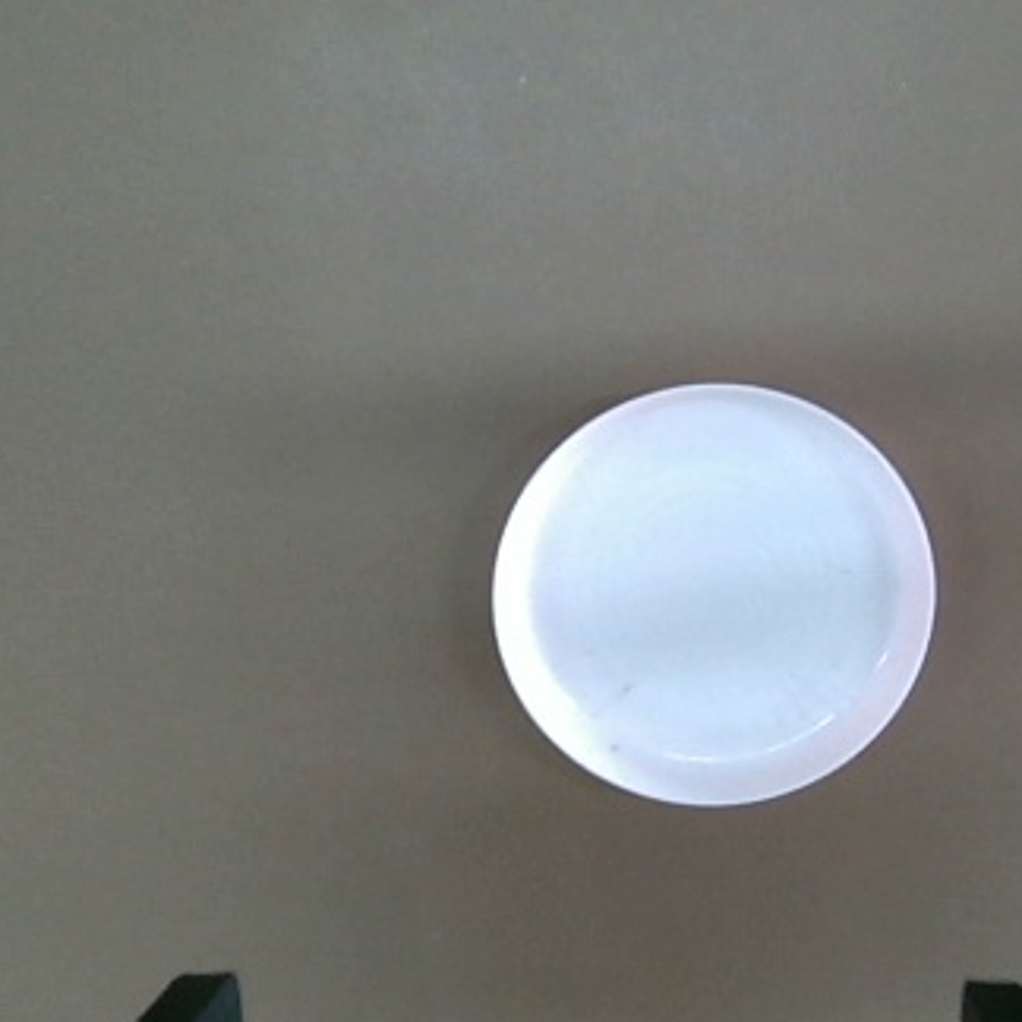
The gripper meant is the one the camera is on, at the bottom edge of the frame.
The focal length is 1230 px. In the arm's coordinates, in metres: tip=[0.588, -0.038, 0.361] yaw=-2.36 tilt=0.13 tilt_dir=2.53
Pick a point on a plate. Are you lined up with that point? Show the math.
Plate: at (711, 578)
Going straight down, the gripper lands at: (639, 498)
Gap right in the image ~ 0.031 m
Gap up in the image ~ -0.036 m
Image right, in the arm's axes = (cos(yaw), sin(yaw)) = (cos(-2.36), sin(-2.36)) = (-0.710, -0.704)
Image up, in the arm's axes = (-sin(yaw), cos(yaw)) = (0.704, -0.710)
Move = gap right * image right + gap up * image up = 0.031 * (-0.710, -0.704) + (-0.036) * (0.704, -0.710) = (-0.047, 0.004) m
New position = tip + move = (0.588, -0.038) + (-0.047, 0.004) = (0.541, -0.034) m
Distance to move = sqrt((-0.047)**2 + 0.004**2) = 0.047 m
Lined up (within 0.02 m)? 0.047 >= 0.02, so no
